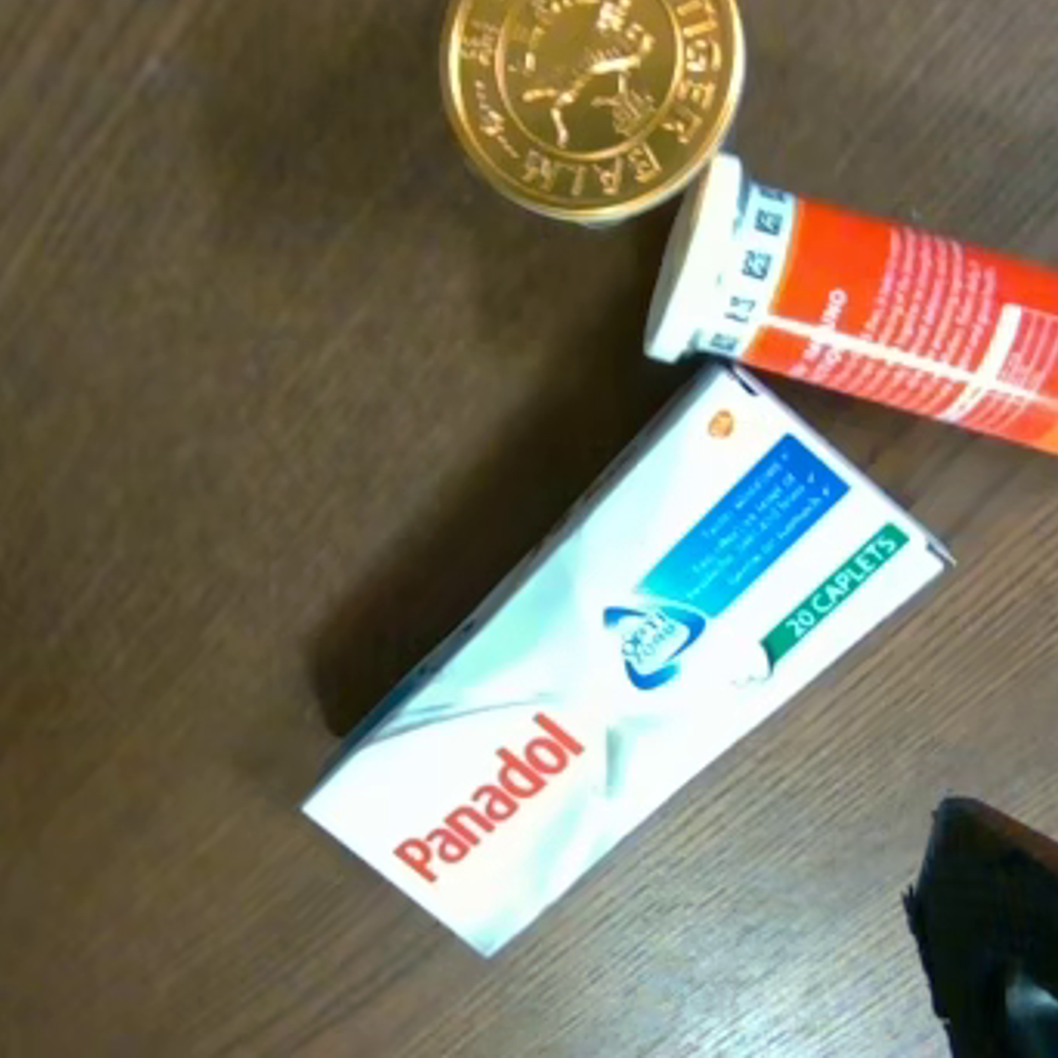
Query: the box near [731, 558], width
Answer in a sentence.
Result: To fit around the box near [731, 558], the fingers should spread 0.050 metres.
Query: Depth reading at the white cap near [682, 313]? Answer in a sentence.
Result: The image puts the white cap near [682, 313] at a depth of 0.159 metres.
